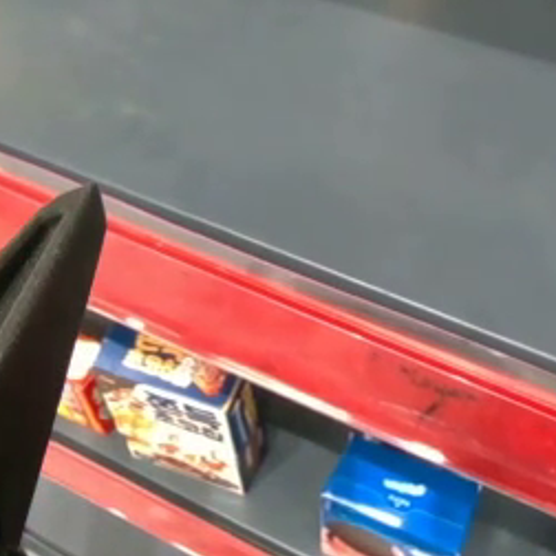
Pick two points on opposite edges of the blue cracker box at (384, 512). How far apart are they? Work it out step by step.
True span ≈ 9.6 cm
Endpoints: (327, 486), (462, 547)
Apparent span = sqrt((462 - 327)^2 + (547 - 486)^2) = 148 px
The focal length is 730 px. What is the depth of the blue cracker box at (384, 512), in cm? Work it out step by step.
Depth = focal length * true span / apparent span = 730 * 9.6 / 148 = 47.4 cm
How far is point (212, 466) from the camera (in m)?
0.564
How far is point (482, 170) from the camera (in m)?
0.271
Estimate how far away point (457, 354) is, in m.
0.230
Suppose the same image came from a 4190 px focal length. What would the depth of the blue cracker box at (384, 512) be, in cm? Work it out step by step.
Depth = focal length * true span / apparent span = 4190 * 9.6 / 148 = 271.8 cm
